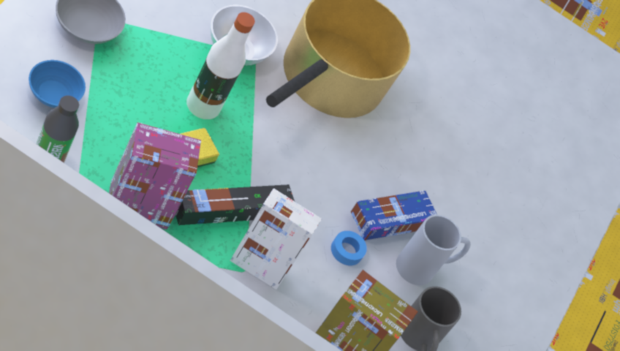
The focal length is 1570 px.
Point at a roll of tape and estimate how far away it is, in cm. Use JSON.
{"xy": [352, 240], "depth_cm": 261.0}
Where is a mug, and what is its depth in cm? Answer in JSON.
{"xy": [431, 249], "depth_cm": 254.0}
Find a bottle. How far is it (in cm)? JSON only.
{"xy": [60, 128], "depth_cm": 239.6}
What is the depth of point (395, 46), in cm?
281.4
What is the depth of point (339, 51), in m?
2.855
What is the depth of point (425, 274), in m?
2.592
